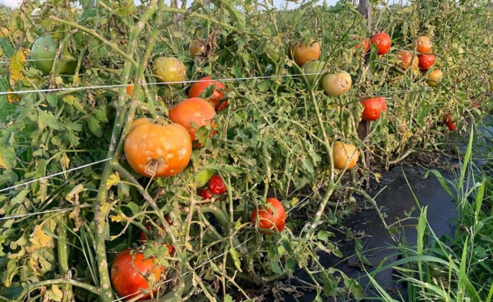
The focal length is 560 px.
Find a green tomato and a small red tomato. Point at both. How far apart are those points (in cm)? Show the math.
Green tomato: pixel (49, 53), depth: about 84.0 cm
Small red tomato: pixel (270, 216), depth: about 99.6 cm
Offset in the image plane: about 43.1 cm
Depth offset = 99.6 - 84.0 = 15.6 cm
Total distance = sqrt(offset in the image plane^2 + depth offset^2) = sqrt(43.1^2 + 15.6^2) = 45.8 cm
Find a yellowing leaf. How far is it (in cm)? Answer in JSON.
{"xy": [17, 66], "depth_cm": 76.6}
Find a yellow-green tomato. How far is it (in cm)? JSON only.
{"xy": [169, 70], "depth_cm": 93.1}
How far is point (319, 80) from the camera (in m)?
1.198
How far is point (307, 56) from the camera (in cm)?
116.9
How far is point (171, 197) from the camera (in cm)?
84.1
